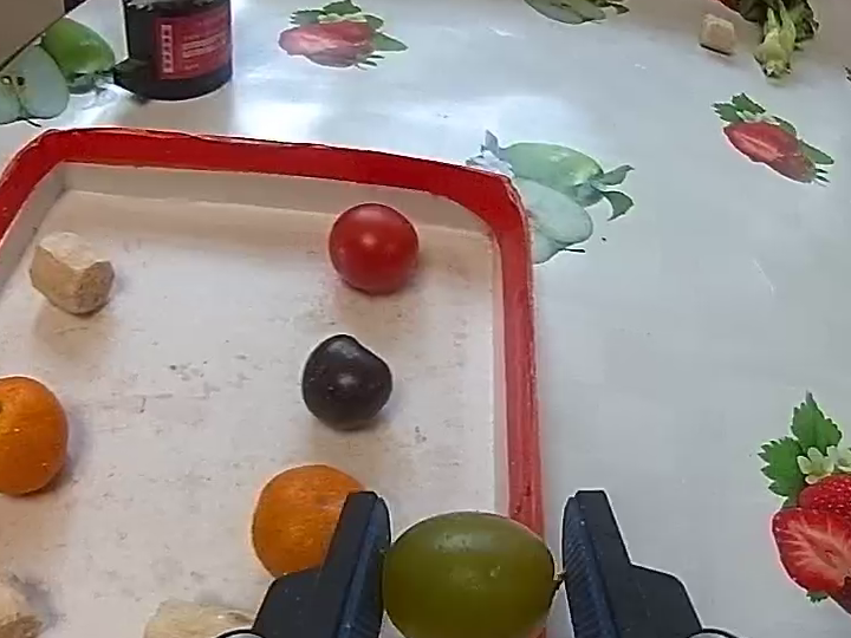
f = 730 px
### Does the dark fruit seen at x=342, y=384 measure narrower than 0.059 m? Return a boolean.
True

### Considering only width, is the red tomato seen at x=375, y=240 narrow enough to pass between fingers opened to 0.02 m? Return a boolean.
False

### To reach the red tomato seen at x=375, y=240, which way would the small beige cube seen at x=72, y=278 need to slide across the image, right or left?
right

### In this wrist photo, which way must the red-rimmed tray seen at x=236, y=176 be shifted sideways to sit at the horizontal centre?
right

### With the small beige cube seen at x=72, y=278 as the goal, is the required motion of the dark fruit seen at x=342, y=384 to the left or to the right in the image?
left

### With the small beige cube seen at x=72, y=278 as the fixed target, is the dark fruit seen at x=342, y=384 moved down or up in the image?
up

